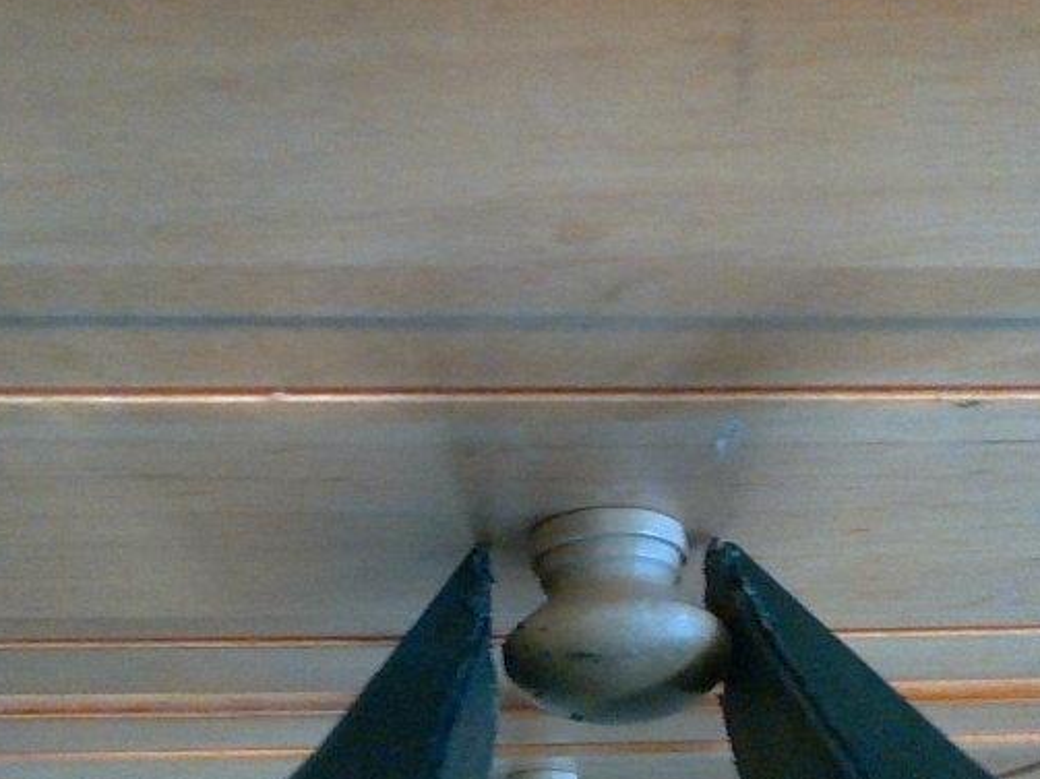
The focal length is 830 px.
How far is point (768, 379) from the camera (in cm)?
7.1
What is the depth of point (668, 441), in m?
0.078
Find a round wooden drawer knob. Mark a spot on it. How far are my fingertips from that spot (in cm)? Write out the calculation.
Where the fingertips would meet: pixel (584, 558), depth ≈ 10.0 cm
Round wooden drawer knob: pixel (617, 635), depth ≈ 8.1 cm
Forward = object depth - fingertip depth = 8.1 - 10.0 = -1.9 cm
Right of the fingertips ≈ 0.2 cm
Down from the fingertips ≈ 0.3 cm
Total distance = √(forward² + right² + down²) = √((-1.9)² + 0.2² + 0.3²) = 1.9 cm
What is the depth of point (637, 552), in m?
0.087
